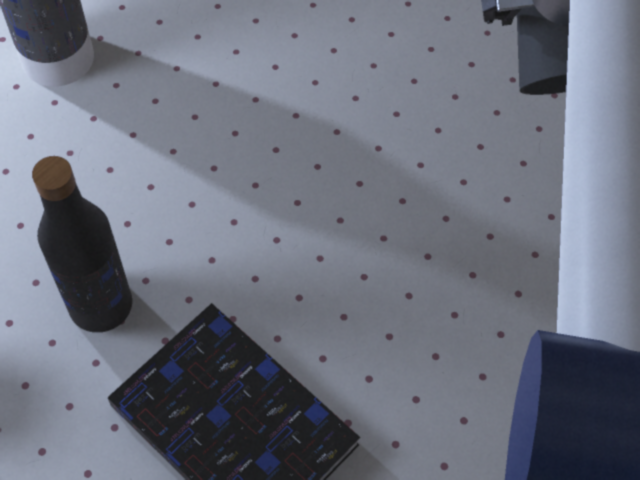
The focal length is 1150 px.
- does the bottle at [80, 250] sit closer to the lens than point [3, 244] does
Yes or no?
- yes
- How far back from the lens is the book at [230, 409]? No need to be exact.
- 100 centimetres
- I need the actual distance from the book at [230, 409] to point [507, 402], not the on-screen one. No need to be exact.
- 25 centimetres
